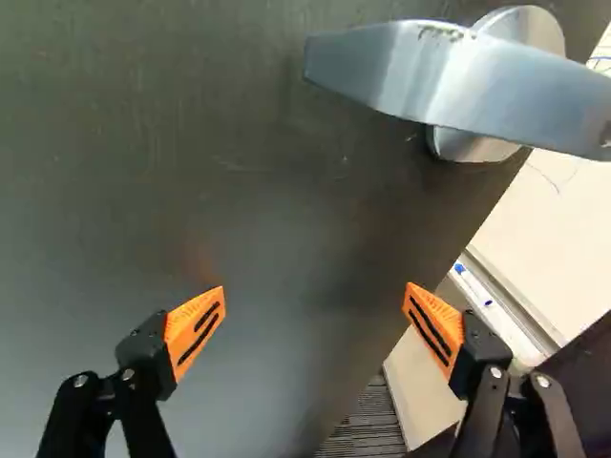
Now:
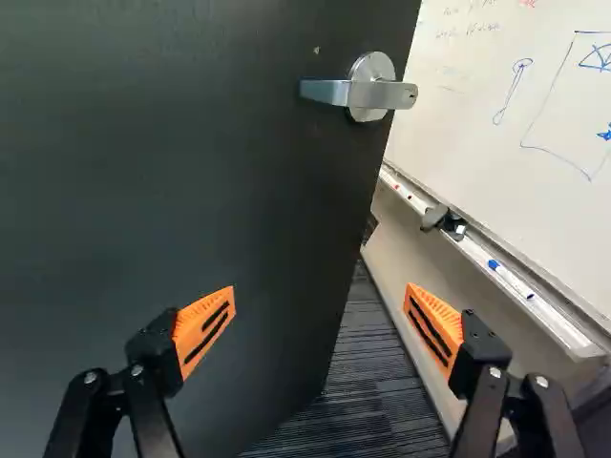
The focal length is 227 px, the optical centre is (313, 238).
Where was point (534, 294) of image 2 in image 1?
[492, 301]
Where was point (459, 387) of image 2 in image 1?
on the gripper
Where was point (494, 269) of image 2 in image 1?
[459, 273]
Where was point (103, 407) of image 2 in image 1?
on the gripper
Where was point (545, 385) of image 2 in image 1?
on the gripper
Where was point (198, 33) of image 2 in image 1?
out of view
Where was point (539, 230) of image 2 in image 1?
[506, 239]
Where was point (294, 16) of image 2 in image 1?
out of view
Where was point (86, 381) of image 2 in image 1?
on the gripper
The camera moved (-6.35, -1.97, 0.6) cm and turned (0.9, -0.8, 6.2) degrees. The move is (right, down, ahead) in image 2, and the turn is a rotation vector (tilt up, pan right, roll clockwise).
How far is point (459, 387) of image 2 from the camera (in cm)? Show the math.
Match in image 1: it moves with the camera, so can't triangulate
Depth by eye: about 11.3 cm
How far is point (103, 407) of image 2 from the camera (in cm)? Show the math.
Match in image 1: it moves with the camera, so can't triangulate
Depth by eye: about 9.9 cm
